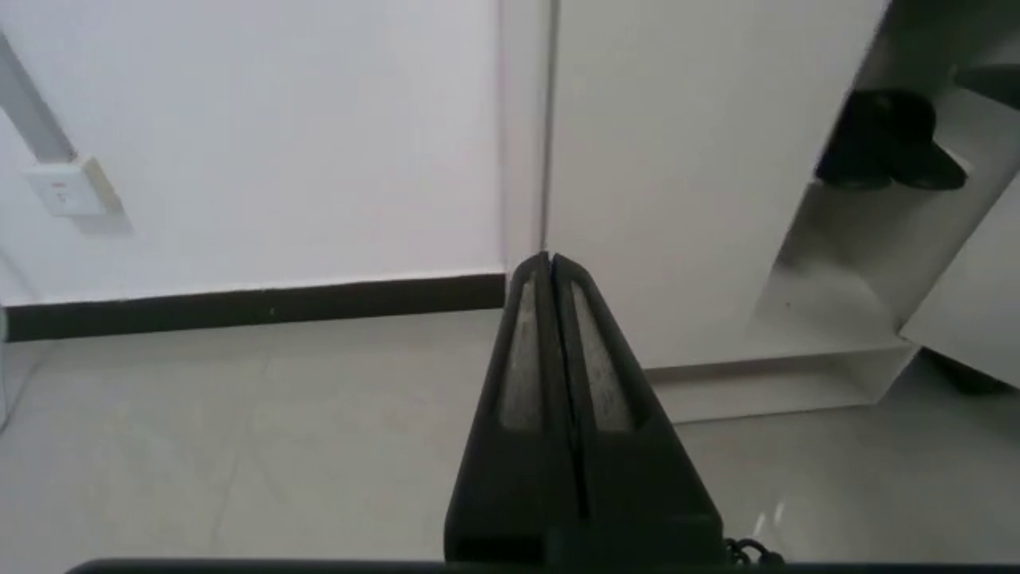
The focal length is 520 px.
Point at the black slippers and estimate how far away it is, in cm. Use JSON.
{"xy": [885, 142], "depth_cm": 45.7}
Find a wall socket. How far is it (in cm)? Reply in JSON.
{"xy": [67, 188], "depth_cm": 53.2}
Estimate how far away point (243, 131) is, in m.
0.538
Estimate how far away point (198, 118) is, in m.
0.526
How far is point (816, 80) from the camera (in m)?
0.352
